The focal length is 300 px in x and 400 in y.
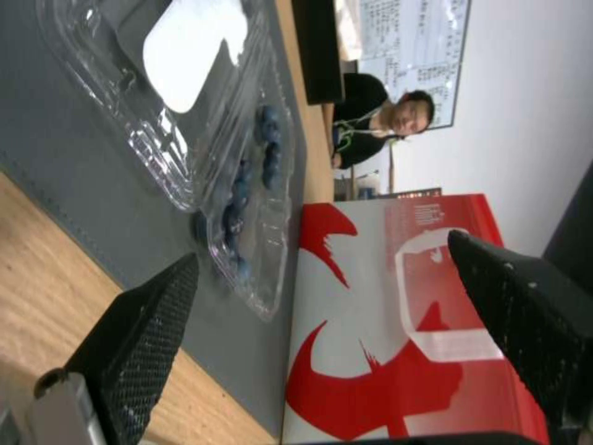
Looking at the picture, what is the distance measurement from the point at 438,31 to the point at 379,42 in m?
0.445

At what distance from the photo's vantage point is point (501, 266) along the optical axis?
90 mm

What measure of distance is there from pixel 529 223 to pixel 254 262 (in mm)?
4262

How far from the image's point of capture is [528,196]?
3.277 m

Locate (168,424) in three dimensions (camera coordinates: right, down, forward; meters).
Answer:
(-0.072, 0.084, 0.171)

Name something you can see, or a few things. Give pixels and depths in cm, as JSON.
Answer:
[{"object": "lid", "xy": [186, 55], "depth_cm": 17.6}]

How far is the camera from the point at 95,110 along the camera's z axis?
141 mm

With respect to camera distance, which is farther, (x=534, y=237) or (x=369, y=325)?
(x=534, y=237)

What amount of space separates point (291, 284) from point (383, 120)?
67.26 inches

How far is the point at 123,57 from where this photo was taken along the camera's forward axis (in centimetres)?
15.8

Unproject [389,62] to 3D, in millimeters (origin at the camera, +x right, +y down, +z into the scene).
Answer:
(787, -1028, 2518)

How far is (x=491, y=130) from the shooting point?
9.275 feet

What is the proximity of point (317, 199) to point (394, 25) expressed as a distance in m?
2.121

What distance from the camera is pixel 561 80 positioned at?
98.94 inches

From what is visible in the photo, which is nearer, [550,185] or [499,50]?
[499,50]

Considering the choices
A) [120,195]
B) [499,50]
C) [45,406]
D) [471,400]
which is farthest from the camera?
[499,50]

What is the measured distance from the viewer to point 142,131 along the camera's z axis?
0.167 meters

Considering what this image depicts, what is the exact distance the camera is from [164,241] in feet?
0.596
